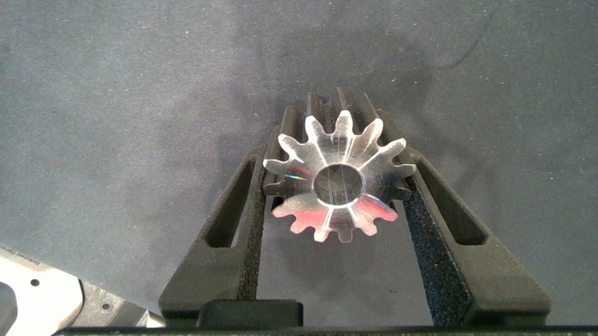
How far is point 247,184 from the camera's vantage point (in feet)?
0.334

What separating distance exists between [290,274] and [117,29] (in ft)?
0.507

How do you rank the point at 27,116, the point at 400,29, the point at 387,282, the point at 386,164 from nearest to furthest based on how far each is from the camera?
the point at 386,164 < the point at 400,29 < the point at 27,116 < the point at 387,282

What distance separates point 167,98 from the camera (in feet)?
0.453

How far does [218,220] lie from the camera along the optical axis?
8.3 centimetres

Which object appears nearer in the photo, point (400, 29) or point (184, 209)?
point (400, 29)

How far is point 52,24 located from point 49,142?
0.192 feet

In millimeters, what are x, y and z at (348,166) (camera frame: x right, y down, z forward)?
(14, -1, 98)

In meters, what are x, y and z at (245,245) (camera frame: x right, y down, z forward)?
(-0.014, 0.019, 0.075)

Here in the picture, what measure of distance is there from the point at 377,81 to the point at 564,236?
0.137m

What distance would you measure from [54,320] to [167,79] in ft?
0.940

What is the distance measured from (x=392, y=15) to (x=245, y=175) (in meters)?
0.084

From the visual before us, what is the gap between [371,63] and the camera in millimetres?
127

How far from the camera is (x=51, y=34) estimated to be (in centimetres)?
12.7

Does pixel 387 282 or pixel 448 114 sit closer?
pixel 448 114

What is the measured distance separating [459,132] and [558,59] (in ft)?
0.149

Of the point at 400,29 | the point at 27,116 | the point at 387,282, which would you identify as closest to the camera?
the point at 400,29

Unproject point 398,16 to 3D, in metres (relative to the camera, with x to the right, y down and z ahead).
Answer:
(0.037, -0.060, 0.118)

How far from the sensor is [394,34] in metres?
0.121

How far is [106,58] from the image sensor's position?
0.131 metres

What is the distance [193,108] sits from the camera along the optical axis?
140 mm

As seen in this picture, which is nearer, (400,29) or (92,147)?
(400,29)

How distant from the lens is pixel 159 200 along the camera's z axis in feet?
0.542
